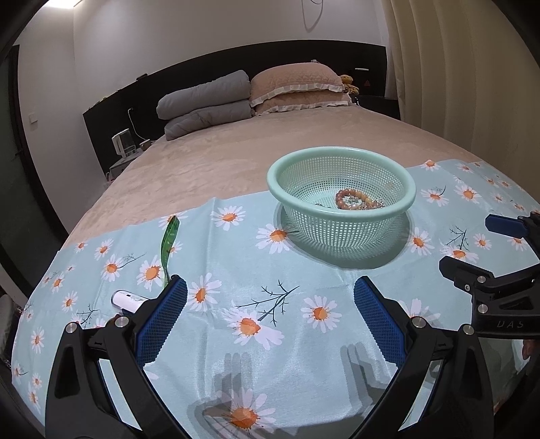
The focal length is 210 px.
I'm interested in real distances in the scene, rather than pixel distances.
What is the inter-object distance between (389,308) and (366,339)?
12.1 cm

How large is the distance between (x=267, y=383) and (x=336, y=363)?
0.212 feet

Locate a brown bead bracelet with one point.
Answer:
(351, 199)

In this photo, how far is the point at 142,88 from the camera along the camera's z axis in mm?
1288

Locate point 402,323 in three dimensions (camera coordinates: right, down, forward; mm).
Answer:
(54, 42, 64)

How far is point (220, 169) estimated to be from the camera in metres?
0.532

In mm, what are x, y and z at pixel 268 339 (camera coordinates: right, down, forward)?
(-1, 117, 179)

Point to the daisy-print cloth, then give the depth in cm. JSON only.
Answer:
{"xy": [236, 270], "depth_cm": 25.5}

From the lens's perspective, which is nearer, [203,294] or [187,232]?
[203,294]

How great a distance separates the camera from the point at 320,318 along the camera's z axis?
19.0 cm

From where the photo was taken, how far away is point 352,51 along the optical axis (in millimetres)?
1274

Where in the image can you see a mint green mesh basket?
(341, 176)

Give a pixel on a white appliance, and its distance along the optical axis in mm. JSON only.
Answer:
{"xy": [123, 146], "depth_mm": 1313}

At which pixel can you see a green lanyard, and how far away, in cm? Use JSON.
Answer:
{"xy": [168, 239], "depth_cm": 31.6}

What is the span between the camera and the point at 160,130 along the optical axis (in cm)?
152.5

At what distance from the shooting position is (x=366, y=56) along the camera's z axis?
129.5 cm

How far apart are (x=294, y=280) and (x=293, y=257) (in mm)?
34

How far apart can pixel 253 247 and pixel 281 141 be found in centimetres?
48.3

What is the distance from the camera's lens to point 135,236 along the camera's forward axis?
0.354 metres

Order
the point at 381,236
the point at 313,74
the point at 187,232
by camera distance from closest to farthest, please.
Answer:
the point at 381,236, the point at 187,232, the point at 313,74

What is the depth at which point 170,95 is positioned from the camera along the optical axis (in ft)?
3.571

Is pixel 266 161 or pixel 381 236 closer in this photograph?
pixel 381 236
